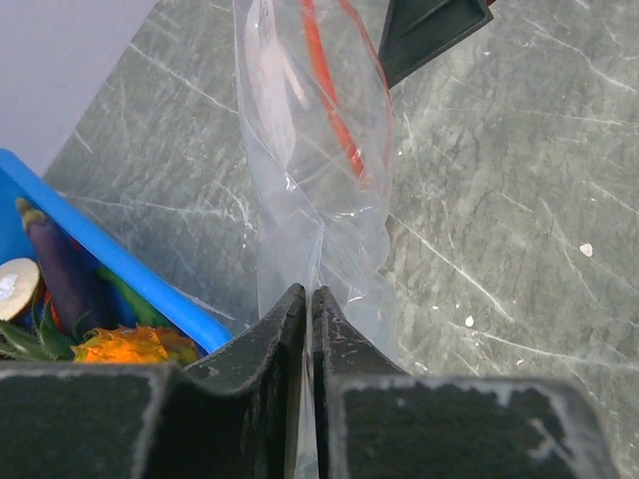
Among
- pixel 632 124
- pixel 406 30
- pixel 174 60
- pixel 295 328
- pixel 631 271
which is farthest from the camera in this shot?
pixel 174 60

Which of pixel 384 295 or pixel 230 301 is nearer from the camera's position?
pixel 384 295

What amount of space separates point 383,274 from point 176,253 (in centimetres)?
22.7

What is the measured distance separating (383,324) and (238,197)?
0.21m

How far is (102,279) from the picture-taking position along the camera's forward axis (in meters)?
0.46

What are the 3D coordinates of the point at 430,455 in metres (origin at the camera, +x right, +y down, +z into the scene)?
(0.008, 0.015, 0.030)

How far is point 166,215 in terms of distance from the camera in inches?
19.23

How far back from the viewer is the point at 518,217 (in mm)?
358

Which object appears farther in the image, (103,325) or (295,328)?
(103,325)

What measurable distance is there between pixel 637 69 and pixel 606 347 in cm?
24.5

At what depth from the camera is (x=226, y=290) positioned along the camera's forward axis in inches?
16.85

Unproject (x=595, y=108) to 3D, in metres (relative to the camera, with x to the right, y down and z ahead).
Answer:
(0.240, -0.114, 0.368)

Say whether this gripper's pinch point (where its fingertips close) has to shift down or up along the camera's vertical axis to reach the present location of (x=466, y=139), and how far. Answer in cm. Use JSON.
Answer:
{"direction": "up", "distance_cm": 11.2}

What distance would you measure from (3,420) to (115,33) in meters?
0.71

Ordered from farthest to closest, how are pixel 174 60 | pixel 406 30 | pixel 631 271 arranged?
pixel 174 60
pixel 631 271
pixel 406 30

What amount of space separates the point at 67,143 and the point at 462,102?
51.8 centimetres

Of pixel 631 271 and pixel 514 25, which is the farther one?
pixel 514 25

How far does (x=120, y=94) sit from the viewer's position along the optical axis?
23.36 inches

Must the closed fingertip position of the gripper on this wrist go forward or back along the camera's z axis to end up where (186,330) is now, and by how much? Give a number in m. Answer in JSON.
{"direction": "forward", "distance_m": 0.132}

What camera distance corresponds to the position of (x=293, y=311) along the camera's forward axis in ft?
0.38

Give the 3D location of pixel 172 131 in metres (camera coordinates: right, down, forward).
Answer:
(-0.181, -0.133, 0.533)

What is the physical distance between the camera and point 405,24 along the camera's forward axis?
0.27m

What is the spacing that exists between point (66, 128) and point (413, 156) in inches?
18.92

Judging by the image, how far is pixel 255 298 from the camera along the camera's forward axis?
0.41 meters

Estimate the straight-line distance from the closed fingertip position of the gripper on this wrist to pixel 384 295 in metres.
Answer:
0.23

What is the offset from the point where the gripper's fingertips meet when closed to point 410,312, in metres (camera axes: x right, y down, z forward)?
(0.080, 0.043, 0.211)

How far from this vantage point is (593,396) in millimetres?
297
